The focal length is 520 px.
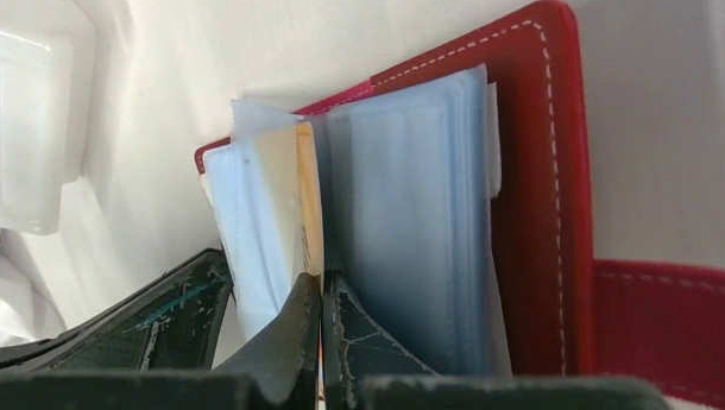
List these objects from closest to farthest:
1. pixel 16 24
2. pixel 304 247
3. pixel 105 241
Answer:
pixel 304 247, pixel 16 24, pixel 105 241

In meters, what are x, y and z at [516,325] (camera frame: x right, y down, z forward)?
(0.034, 0.027, 0.117)

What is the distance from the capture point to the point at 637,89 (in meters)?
0.10

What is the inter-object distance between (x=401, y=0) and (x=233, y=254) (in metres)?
0.10

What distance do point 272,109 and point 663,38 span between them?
0.349 ft

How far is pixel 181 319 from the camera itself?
187mm

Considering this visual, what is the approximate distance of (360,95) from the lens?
14.2 cm

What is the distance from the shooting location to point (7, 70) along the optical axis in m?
0.20

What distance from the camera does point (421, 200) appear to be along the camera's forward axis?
0.378 ft

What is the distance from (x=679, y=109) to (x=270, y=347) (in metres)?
0.09

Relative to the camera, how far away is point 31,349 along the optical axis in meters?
0.19

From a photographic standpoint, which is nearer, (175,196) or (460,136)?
(460,136)

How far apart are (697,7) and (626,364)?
6.9 centimetres

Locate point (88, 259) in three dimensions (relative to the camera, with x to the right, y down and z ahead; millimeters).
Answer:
(-176, 35, 317)

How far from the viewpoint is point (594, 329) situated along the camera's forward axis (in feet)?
0.36

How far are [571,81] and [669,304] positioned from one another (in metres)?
0.05

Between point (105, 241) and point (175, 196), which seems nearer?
point (175, 196)

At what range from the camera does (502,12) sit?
0.11 m

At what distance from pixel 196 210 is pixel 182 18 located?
0.253 feet

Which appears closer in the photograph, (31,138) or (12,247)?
(31,138)

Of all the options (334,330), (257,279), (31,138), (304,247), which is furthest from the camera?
(31,138)

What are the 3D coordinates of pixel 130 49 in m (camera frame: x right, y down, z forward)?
(-0.100, -0.067, 0.217)

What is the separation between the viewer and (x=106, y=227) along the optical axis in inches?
11.21
